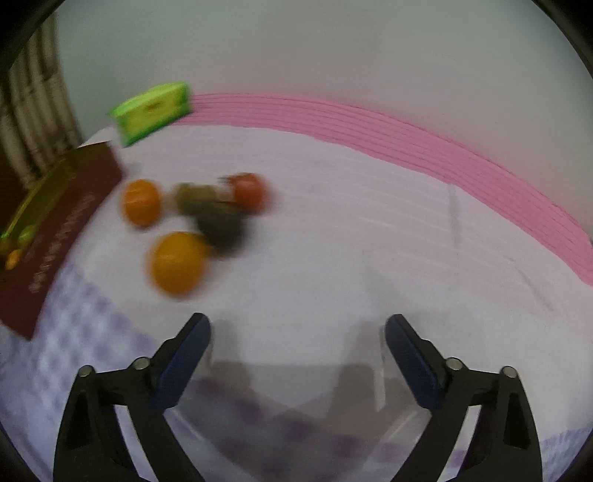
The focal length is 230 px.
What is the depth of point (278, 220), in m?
0.171
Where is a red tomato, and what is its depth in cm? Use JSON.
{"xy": [250, 191], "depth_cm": 15.8}
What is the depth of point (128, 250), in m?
0.151
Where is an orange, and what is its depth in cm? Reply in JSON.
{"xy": [178, 256], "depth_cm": 11.7}
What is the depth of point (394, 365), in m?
0.111
